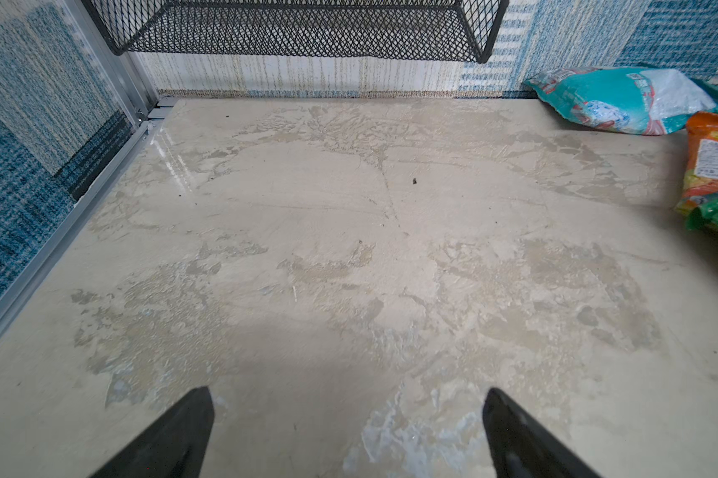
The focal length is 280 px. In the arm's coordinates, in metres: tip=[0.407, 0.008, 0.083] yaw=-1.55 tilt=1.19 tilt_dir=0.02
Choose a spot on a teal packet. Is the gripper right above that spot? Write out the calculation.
Teal packet: at (625, 99)
Spot straight below the gripper: (347, 438)
Error right in the picture ≈ 0.284 m
Error up in the picture ≈ 0.266 m
Picture right, in the arm's axes = (cos(yaw), sin(yaw)) = (cos(-1.55), sin(-1.55)) = (0.021, -1.000)
Picture up, in the arm's axes = (-sin(yaw), cos(yaw)) = (1.000, 0.021)
Move = error right × picture right + error up × picture up = 0.284 × (0.021, -1.000) + 0.266 × (1.000, 0.021) = (0.272, -0.278) m
Goal = tip + move = (0.407, 0.008) + (0.272, -0.278) = (0.679, -0.270) m
Distance to move = √(0.272² + (-0.278)²) = 0.389 m
Lined up (within 0.02 m)? 0.389 ≥ 0.02, so no
